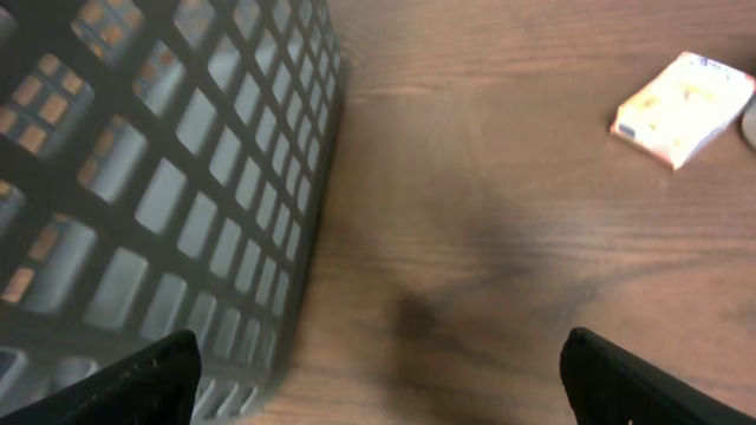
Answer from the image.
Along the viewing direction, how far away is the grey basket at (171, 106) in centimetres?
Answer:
13.6 centimeters, roughly.
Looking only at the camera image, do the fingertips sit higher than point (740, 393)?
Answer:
Yes.
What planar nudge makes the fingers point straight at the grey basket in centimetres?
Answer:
7.4 centimeters left and 4.7 centimeters up in the gripper's own frame.
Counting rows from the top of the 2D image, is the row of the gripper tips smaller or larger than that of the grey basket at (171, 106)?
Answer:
The row number is larger for the gripper tips.
